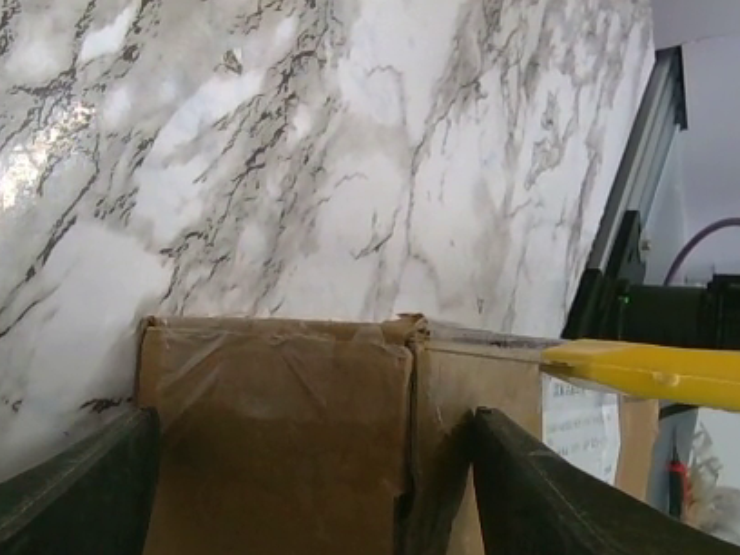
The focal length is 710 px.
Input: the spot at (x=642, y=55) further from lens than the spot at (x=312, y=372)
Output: yes
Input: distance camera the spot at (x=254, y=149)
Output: 0.193 metres
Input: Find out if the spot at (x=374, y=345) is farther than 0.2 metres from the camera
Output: no
